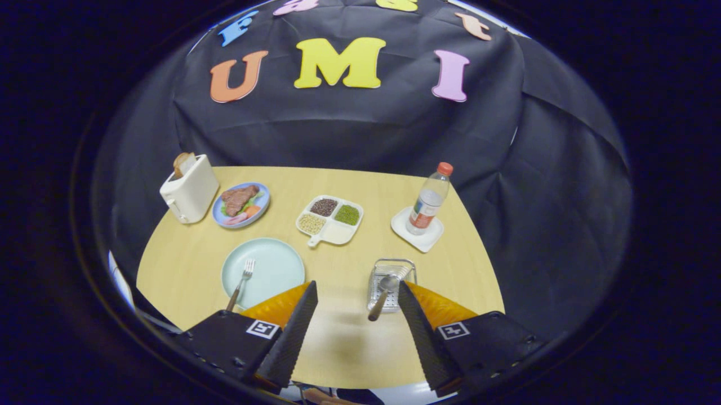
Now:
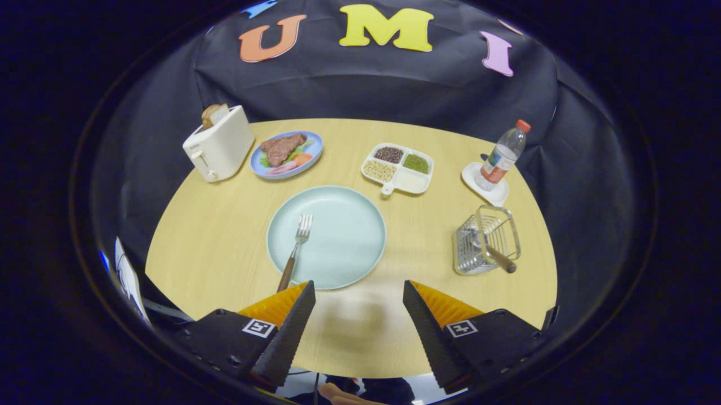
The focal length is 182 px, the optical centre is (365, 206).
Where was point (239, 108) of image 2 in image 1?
[204, 157]
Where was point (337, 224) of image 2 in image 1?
[271, 269]
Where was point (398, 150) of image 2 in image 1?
[333, 202]
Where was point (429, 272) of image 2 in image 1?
[343, 312]
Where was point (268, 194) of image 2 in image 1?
[225, 240]
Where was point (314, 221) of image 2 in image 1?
[256, 265]
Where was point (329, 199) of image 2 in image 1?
[267, 248]
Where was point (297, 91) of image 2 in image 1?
[257, 138]
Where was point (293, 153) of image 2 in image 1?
[246, 205]
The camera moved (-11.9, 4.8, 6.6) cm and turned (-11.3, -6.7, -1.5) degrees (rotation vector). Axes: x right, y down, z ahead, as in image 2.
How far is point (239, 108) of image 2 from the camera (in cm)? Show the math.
Same point in image 1: (204, 157)
Lens distortion: too large to triangulate
Estimated depth ≈ 32.8 cm
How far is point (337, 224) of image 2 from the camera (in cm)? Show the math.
Same point in image 1: (271, 269)
Lens distortion: too large to triangulate
Estimated depth ≈ 32.1 cm
